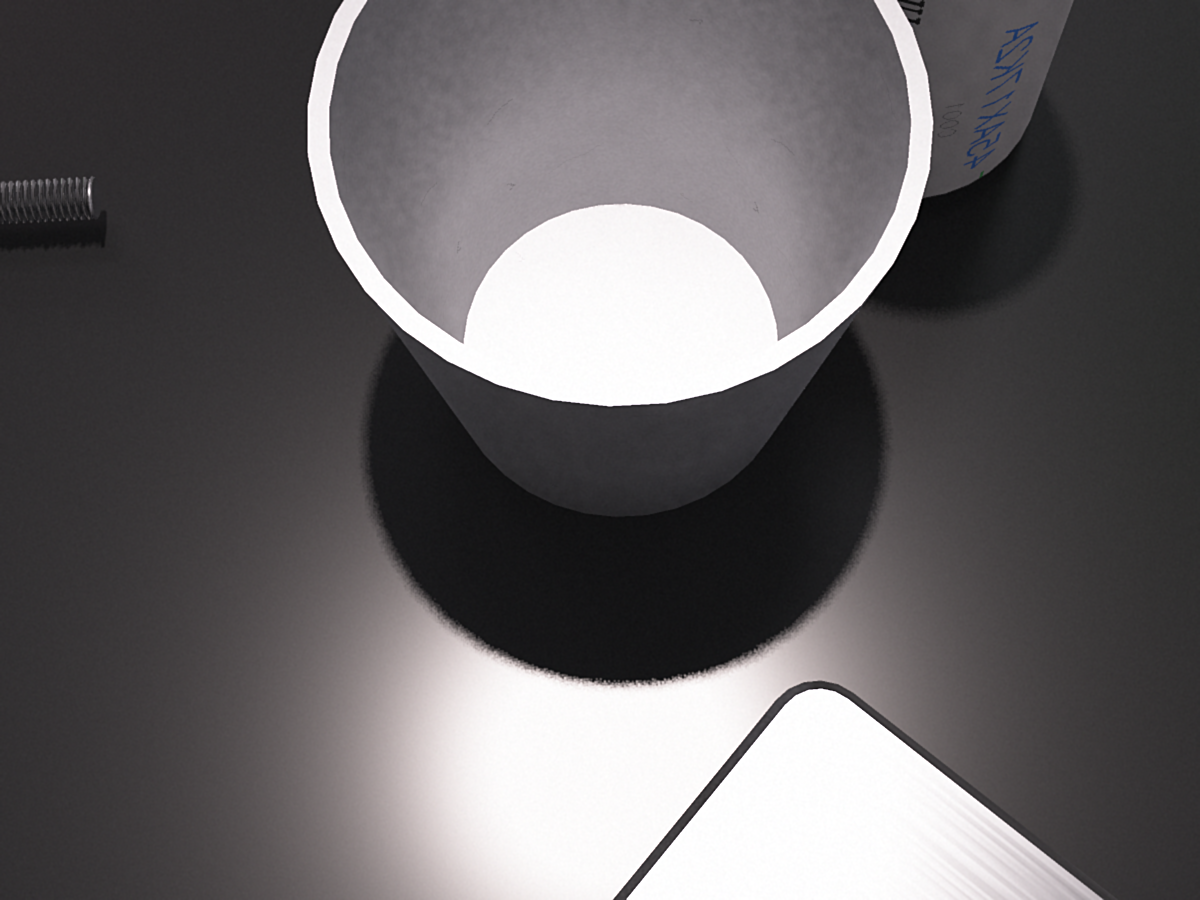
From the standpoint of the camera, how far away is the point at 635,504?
36.1 centimetres

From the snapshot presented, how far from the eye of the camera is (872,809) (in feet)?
1.122

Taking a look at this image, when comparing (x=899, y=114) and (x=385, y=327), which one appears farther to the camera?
(x=385, y=327)

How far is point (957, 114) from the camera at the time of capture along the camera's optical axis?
1.179 ft

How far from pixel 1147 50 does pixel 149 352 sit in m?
0.196

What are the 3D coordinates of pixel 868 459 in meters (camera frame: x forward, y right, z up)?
(0.375, 0.048, -0.002)

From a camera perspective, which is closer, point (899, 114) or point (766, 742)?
point (899, 114)

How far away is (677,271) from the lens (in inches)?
15.12

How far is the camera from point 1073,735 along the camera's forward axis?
0.358m

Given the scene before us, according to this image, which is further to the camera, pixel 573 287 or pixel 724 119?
pixel 573 287

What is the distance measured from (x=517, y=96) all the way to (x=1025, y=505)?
11.4 centimetres

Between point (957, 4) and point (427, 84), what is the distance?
8.3cm

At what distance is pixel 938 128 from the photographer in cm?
36.3

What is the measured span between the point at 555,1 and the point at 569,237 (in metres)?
0.058

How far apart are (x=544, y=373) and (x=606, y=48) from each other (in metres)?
0.060

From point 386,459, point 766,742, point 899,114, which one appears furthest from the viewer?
point 386,459

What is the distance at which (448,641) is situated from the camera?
0.365m

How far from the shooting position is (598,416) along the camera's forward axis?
293 millimetres

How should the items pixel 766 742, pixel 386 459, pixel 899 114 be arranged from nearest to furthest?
pixel 899 114
pixel 766 742
pixel 386 459

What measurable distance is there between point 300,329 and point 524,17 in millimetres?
79

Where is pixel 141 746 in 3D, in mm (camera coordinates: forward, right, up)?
(359, -78, -50)

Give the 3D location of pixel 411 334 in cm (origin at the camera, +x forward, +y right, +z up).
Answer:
(29.0, -2.6, 1.6)

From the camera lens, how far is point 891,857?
339 mm
